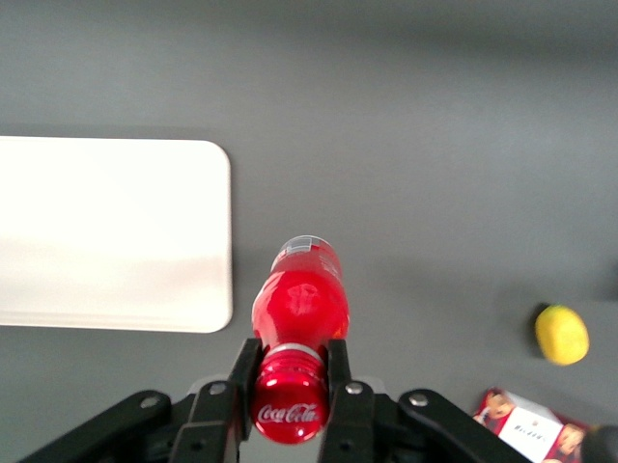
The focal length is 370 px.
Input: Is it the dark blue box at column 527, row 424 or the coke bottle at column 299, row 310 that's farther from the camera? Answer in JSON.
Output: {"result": "dark blue box"}
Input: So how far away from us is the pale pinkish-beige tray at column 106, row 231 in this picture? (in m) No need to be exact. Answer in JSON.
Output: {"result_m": 0.49}
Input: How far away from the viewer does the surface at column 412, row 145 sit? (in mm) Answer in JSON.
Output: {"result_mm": 471}
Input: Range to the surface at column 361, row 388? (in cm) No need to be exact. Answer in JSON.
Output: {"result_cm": 11}
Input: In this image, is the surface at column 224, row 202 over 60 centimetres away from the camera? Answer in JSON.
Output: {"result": false}
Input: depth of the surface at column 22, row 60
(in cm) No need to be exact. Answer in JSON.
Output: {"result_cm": 46}
